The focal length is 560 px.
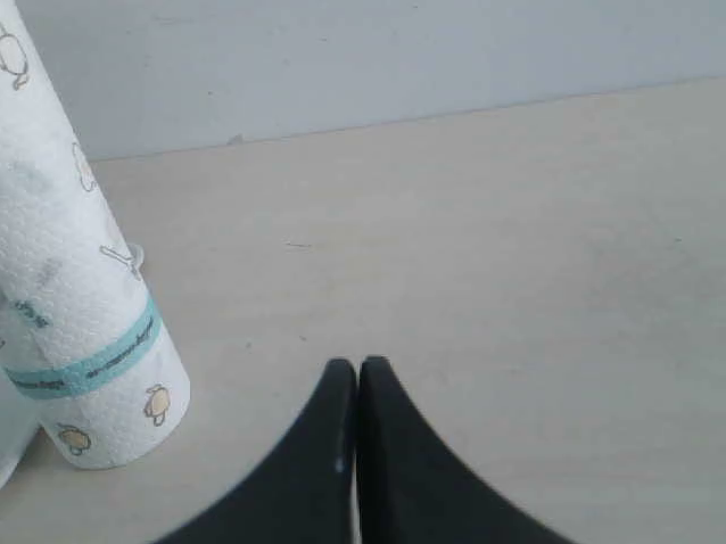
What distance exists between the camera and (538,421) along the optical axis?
0.315 meters

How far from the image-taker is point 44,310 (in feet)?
0.896

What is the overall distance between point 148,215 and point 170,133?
16.6cm

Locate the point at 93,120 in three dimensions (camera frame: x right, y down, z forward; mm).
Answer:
(-337, -191, 701)

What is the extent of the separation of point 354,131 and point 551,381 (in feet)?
1.425

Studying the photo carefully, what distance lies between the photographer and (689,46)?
60.6cm

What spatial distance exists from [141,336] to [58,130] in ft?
0.390

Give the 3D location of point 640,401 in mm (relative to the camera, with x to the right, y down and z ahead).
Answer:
(152, 71, 315)

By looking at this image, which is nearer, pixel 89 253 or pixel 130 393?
pixel 89 253

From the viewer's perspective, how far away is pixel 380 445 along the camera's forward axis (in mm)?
85

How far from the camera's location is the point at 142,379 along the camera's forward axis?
1.067ft

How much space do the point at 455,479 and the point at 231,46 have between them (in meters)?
0.646

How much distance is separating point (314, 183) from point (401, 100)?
0.165 m

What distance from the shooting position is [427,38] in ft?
2.013

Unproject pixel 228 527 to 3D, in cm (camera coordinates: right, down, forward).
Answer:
(-1.4, 2.7, 6.2)

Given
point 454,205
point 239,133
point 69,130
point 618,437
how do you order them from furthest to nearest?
point 239,133 > point 454,205 > point 618,437 > point 69,130

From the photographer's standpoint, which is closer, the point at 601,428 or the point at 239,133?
the point at 601,428

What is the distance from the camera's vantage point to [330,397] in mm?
98

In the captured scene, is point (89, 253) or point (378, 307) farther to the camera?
point (378, 307)

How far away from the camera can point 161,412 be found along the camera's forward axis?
0.342 m

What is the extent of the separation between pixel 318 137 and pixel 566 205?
12.84 inches

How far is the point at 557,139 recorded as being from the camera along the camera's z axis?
1.896ft

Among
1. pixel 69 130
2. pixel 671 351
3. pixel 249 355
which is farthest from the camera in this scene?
pixel 249 355
